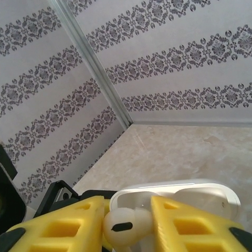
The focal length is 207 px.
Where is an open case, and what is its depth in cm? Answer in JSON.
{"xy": [195, 191], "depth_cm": 9.3}
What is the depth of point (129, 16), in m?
0.58
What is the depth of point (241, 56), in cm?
46.5
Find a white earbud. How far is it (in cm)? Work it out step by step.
Pixel: (122, 228)
Opposite edges: (103, 230), (152, 230)
Size in pixels = 152 − 103 = 49 px
True size ≈ 1.9 cm
Distance = focal length × true size / size in pixels = 207 × 1.9 / 49 = 8.0 cm
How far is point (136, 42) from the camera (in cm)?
62.4
